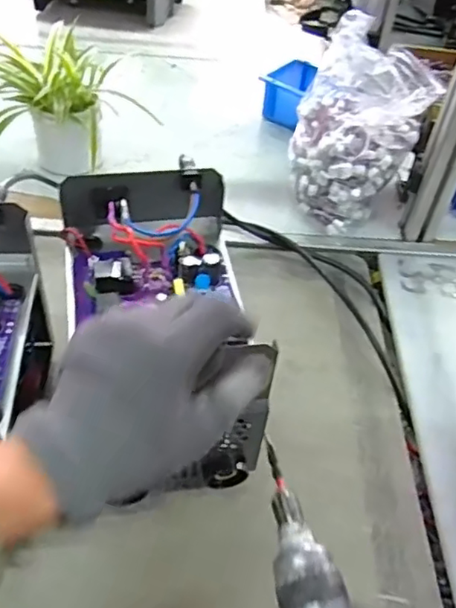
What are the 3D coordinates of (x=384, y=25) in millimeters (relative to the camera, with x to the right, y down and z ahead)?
(271, -480, 1005)

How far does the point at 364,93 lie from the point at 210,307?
1.768ft

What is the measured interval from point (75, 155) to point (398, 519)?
58.5 cm

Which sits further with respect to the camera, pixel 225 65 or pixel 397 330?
pixel 225 65

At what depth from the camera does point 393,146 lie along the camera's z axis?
2.370ft

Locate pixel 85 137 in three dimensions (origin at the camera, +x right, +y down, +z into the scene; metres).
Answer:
(-0.188, -0.219, 0.769)

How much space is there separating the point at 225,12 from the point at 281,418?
3.446 ft

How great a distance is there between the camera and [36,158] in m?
0.84

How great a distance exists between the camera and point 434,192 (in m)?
0.73

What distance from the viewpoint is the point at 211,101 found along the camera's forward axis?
103.3 centimetres

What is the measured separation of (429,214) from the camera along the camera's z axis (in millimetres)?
756

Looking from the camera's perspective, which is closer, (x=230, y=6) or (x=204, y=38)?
(x=204, y=38)

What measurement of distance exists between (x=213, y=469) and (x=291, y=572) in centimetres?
16.1

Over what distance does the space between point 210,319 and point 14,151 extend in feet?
2.06

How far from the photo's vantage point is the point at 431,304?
0.71 m

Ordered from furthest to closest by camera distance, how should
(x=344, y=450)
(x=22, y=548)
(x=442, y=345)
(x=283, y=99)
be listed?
(x=283, y=99) > (x=442, y=345) > (x=344, y=450) > (x=22, y=548)

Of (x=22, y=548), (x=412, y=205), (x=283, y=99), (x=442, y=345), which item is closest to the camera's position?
(x=22, y=548)

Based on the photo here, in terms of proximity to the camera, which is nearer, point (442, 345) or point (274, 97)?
point (442, 345)

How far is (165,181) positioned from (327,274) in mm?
265

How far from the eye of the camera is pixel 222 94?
1067 millimetres

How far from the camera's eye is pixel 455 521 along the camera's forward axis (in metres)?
0.54

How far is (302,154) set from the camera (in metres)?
0.77

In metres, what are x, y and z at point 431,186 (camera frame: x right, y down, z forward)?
(0.248, -0.144, 0.721)
